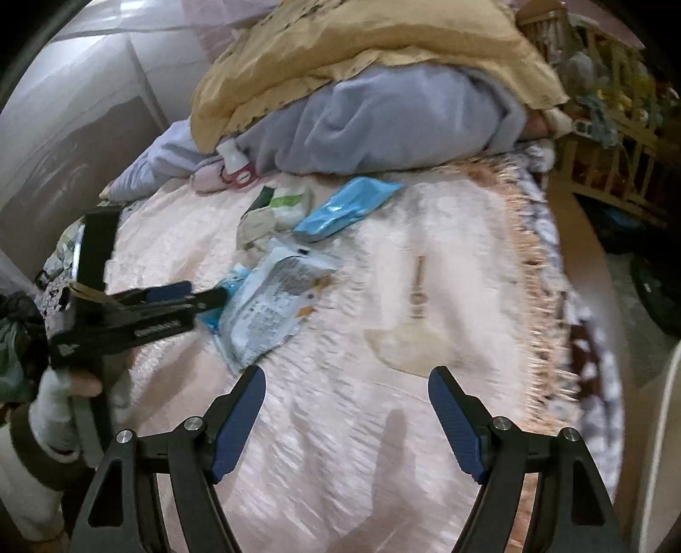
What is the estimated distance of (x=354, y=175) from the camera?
12.88 inches

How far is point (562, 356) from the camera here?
123 mm

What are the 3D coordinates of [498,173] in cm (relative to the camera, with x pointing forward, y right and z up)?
(22.1, 16.7, 13.7)

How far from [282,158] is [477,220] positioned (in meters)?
0.313

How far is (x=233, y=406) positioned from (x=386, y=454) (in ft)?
0.290

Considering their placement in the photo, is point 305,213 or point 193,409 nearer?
point 193,409

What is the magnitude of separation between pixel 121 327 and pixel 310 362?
0.453ft

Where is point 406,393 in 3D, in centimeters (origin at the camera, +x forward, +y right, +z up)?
(14.6, 3.8, -5.4)

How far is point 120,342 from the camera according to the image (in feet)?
0.409

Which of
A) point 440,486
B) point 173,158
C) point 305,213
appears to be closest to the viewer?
point 440,486

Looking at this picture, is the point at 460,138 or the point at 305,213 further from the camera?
the point at 305,213

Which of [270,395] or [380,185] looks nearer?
[270,395]

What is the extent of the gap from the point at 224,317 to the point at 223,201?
13.04 inches

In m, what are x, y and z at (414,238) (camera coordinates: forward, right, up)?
(0.229, 0.065, 0.058)

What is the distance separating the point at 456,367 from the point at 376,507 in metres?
0.093

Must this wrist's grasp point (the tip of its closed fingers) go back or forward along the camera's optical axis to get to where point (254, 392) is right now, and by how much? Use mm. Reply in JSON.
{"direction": "back", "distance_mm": 27}

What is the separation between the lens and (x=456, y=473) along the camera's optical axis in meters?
0.106

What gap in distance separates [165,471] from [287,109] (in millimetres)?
421

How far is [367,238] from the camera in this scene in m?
0.249

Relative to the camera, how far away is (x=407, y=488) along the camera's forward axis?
0.109m

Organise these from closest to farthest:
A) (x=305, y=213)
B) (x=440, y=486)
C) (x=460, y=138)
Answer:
(x=440, y=486) → (x=460, y=138) → (x=305, y=213)

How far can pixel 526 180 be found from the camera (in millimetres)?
207

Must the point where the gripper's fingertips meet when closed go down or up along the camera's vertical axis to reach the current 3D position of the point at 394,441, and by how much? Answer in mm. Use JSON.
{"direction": "down", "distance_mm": 41}

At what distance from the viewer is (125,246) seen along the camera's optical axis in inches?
20.11

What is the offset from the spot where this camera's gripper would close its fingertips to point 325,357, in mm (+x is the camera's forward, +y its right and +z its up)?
(56, -13, -3)

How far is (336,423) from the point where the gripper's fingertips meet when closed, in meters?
0.041

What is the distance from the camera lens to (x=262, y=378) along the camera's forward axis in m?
0.115
